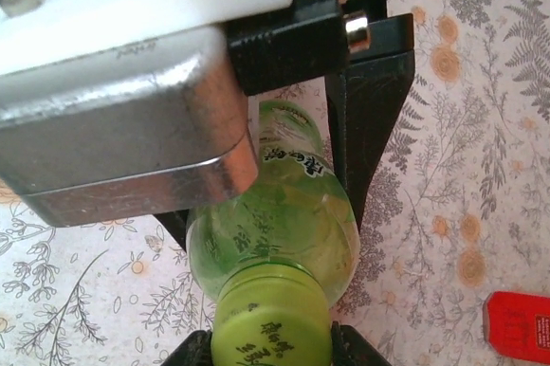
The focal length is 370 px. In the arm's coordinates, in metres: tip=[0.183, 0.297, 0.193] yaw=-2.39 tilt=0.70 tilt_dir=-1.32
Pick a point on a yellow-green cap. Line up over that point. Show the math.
Yellow-green cap: at (271, 345)
Where the gripper would land: (271, 344)
Gap right in the picture ≈ -0.004 m
Gap up in the picture ≈ 0.001 m
Picture right, in the arm's axes = (cos(yaw), sin(yaw)) = (cos(-2.39), sin(-2.39)) = (-0.731, -0.683)
Picture up, in the arm's axes = (-sin(yaw), cos(yaw)) = (0.683, -0.731)
Move = gap right × picture right + gap up × picture up = -0.004 × (-0.731, -0.683) + 0.001 × (0.683, -0.731) = (0.004, 0.002) m
Goal = tip + move = (0.183, 0.297) + (0.004, 0.002) = (0.187, 0.299) m
Distance to move = √(0.004² + 0.002²) = 0.004 m
Lined up before the move (within 0.02 m)? 0.004 < 0.02, so yes
